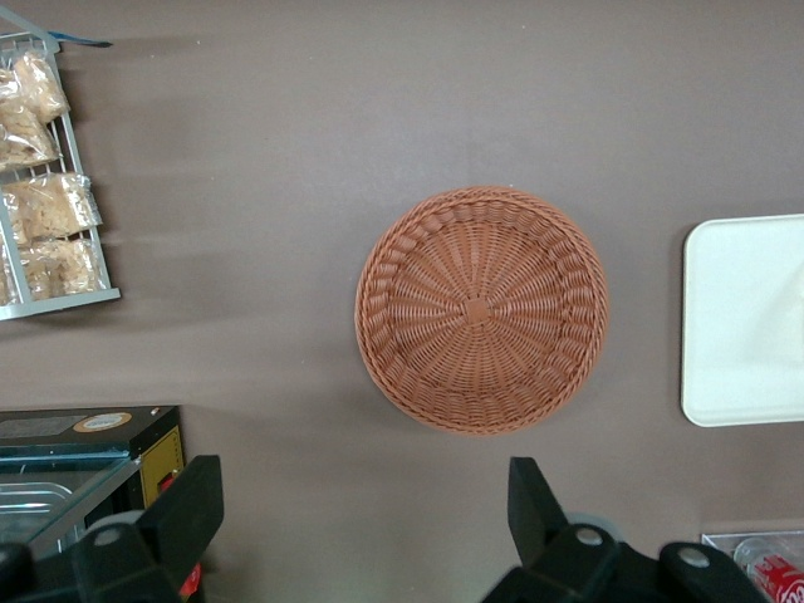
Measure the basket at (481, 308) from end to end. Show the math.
Physical span ~ 28.9 cm
Endpoints: (356, 310), (607, 310)
Span in pixels = 607 - 356 = 251 px
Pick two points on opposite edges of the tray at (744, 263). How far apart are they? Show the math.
Physical span ~ 26.4 cm
Endpoints: (743, 219), (743, 423)
Span in pixels = 423 - 219 = 204 px
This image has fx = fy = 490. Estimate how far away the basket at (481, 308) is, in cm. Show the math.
Depth = focal length * physical span / span in pixels = 490 * 28.9 / 251 = 56.4 cm
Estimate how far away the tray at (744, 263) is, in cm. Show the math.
Depth = focal length * physical span / span in pixels = 490 * 26.4 / 204 = 63.4 cm
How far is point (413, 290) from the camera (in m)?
0.604
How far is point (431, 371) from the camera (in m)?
0.618
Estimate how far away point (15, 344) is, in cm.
63.3
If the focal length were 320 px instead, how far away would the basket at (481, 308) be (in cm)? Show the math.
Depth = focal length * physical span / span in pixels = 320 * 28.9 / 251 = 36.8 cm
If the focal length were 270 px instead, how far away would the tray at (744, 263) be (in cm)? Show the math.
Depth = focal length * physical span / span in pixels = 270 * 26.4 / 204 = 34.9 cm
